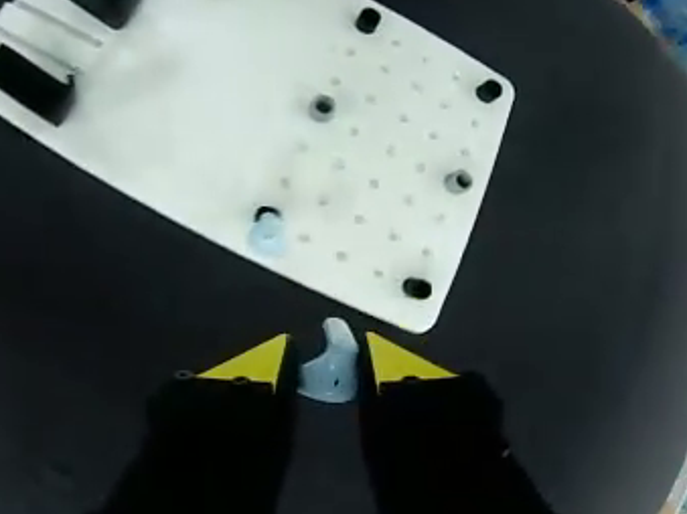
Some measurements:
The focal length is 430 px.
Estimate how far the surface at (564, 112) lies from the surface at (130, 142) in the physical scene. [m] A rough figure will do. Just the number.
0.26

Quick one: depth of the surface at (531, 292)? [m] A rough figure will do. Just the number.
0.24

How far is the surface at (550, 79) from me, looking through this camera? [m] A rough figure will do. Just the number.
0.25

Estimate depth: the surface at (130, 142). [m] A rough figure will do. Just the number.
0.18

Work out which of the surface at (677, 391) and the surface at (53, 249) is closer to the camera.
surface at (53, 249)

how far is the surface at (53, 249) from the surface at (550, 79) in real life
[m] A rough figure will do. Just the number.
0.31

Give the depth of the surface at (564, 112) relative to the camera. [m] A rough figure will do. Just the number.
0.25

